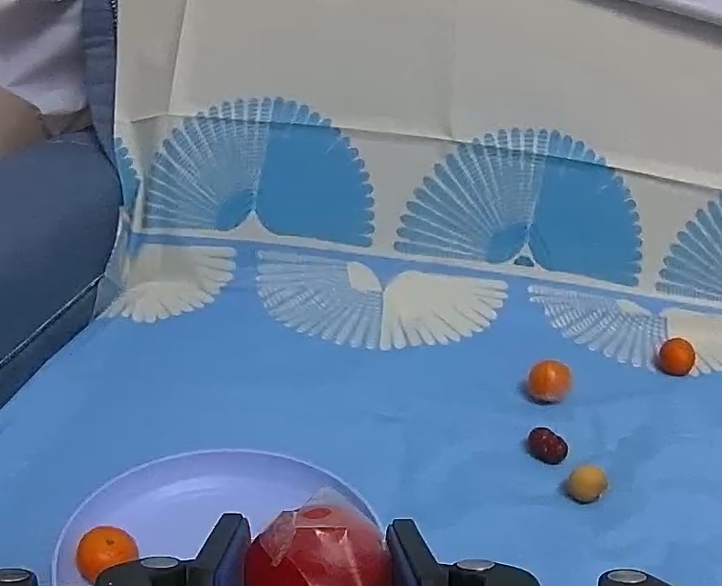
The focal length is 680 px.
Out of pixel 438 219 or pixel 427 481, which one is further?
pixel 438 219

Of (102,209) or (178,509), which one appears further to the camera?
(102,209)

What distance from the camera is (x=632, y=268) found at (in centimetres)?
73.1

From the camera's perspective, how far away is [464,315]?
69.5 cm

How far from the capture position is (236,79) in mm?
739

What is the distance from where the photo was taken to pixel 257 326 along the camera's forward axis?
678 millimetres

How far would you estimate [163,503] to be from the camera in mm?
428

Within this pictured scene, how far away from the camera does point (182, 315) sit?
0.698 m

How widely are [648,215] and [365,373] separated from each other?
37.1 cm

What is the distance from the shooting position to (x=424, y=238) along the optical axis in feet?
2.477

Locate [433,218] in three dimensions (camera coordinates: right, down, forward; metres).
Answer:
(0.079, -0.082, 0.750)

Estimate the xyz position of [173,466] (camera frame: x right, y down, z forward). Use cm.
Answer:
(-12.7, 11.6, 44.3)

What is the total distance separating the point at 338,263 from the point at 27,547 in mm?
463

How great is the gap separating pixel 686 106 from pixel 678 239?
15.0 cm

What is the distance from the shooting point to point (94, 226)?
703mm

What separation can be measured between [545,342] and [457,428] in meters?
0.169

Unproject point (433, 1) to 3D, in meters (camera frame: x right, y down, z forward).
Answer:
(0.081, -0.318, 0.698)

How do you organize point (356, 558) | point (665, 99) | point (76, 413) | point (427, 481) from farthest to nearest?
point (665, 99) > point (76, 413) > point (427, 481) > point (356, 558)

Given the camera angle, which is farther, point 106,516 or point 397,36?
point 397,36

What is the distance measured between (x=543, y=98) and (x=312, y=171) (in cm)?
26.5

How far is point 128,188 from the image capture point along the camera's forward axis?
0.762 metres

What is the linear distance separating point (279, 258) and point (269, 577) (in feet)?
2.140

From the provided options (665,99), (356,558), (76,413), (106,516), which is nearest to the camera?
(356,558)
